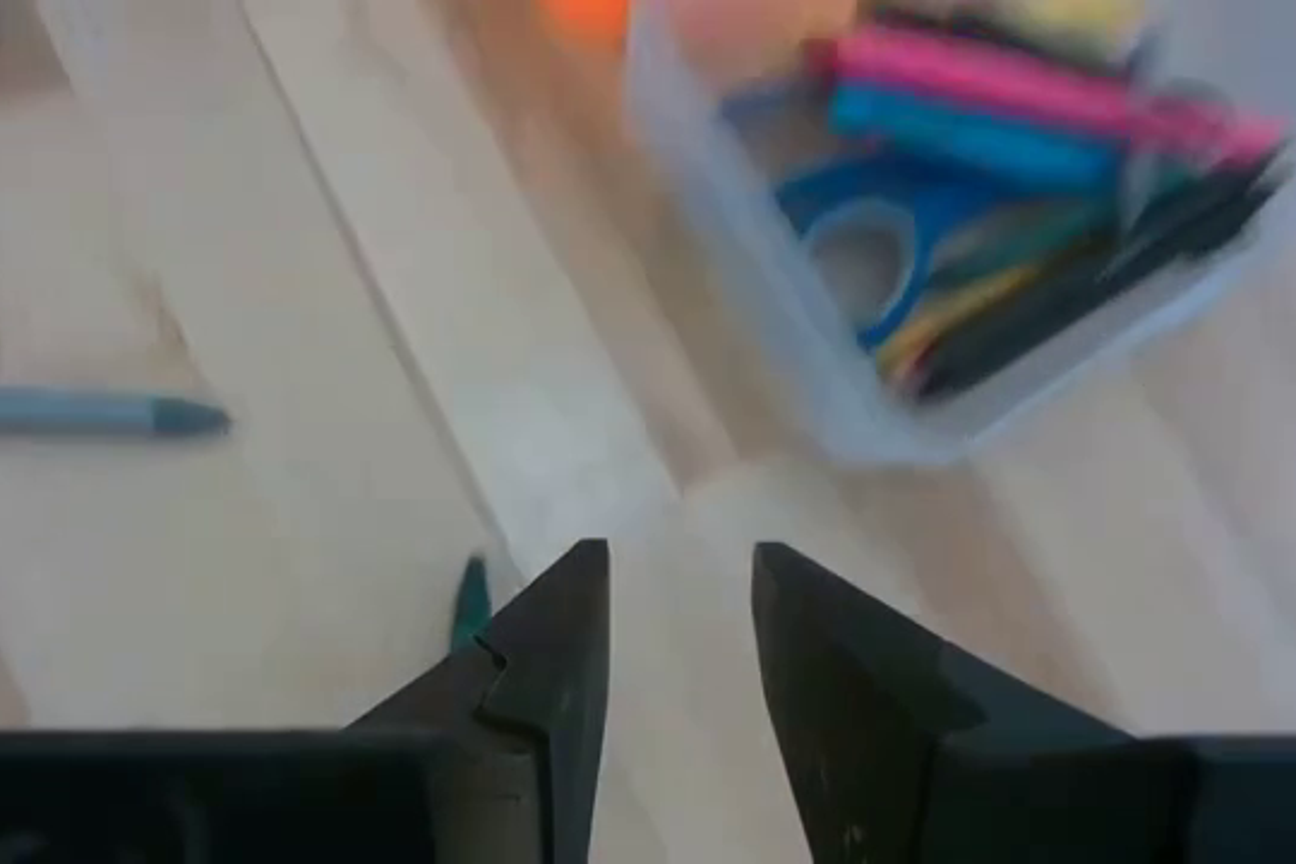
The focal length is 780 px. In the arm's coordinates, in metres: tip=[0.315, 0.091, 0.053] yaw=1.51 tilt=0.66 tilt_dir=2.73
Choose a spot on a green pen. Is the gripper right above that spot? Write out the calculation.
Green pen: at (469, 601)
Going straight down, the gripper lands at: (576, 595)
Offset right in the image ≈ -0.024 m
Offset up in the image ≈ -0.001 m
Image right, in the arm's axes = (cos(yaw), sin(yaw)) = (cos(1.51), sin(1.51)) = (0.061, 0.998)
Image up, in the arm's axes = (-sin(yaw), cos(yaw)) = (-0.998, 0.061)
Move = offset right × image right + offset up × image up = -0.024 × (0.061, 0.998) + (-0.001) × (-0.998, 0.061) = (0.000, -0.024) m
Goal = tip + move = (0.315, 0.091) + (0.000, -0.024) = (0.315, 0.067) m
Length of the move = √(0.000² + (-0.024)²) = 0.024 m
Lined up (within 0.02 m)? 0.024 ≥ 0.02, so no
